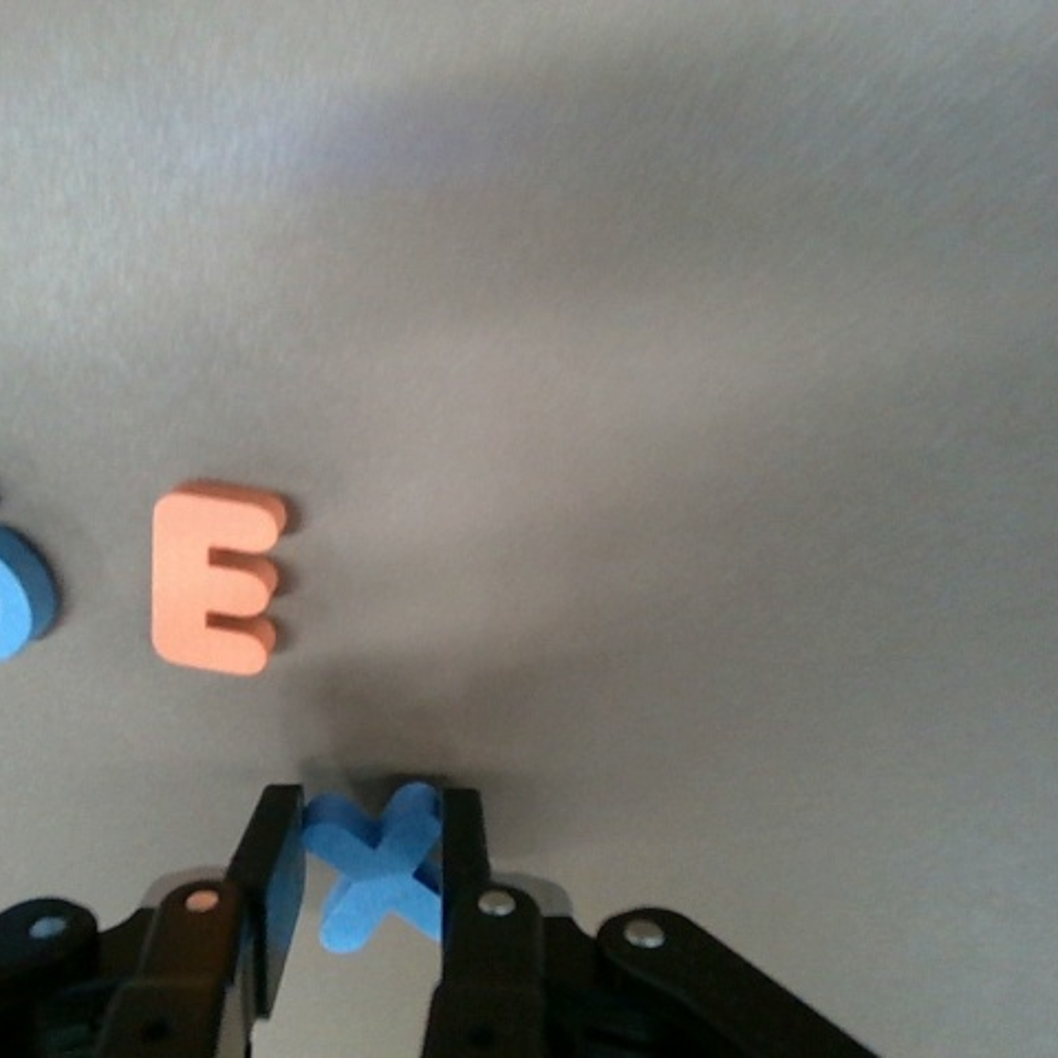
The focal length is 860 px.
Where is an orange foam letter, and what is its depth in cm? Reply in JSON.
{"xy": [212, 530], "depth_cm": 13.9}
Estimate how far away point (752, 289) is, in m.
0.125
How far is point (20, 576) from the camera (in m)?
0.147
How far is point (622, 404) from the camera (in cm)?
13.3
